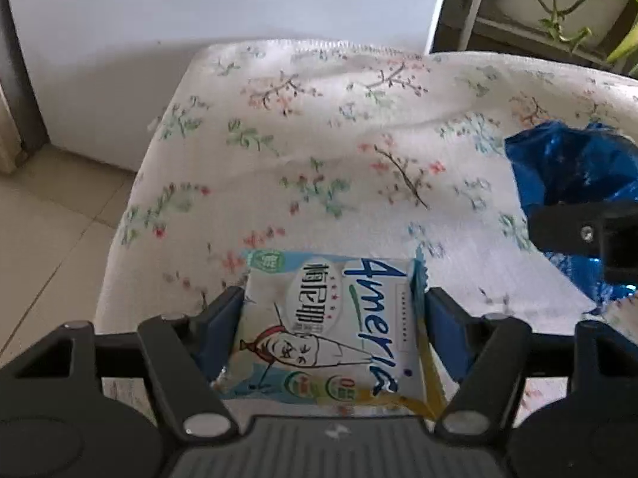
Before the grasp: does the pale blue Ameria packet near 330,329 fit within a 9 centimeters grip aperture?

Yes.

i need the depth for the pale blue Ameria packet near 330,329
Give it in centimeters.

I'd say 13.0 centimeters.

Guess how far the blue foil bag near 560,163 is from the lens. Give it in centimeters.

15.2 centimeters.

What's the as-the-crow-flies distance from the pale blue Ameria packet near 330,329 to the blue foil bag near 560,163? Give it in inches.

I'd say 4.1 inches.

